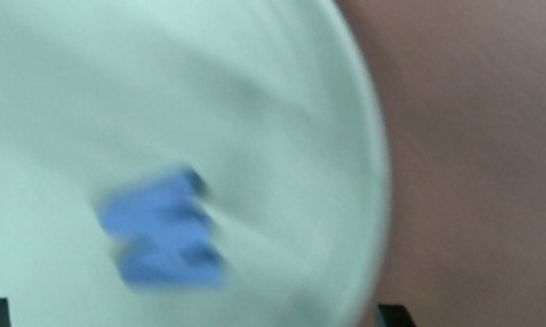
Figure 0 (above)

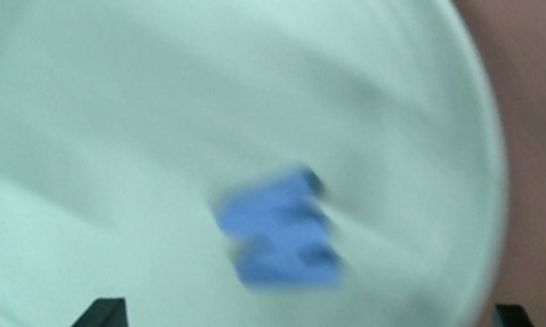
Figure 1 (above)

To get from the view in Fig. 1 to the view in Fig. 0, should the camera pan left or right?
right
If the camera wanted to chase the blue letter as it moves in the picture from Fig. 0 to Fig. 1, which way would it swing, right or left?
right
